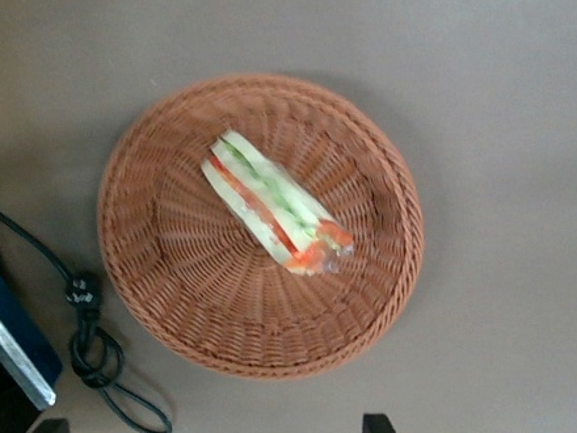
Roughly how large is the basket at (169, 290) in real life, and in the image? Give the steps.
Physical size: about 29.3 cm
Opposite edges: (99, 226), (424, 226)
Size in the image = 424 - 99 = 325 px
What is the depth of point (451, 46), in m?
0.430
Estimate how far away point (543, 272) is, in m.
0.495
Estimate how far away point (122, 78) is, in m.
0.467
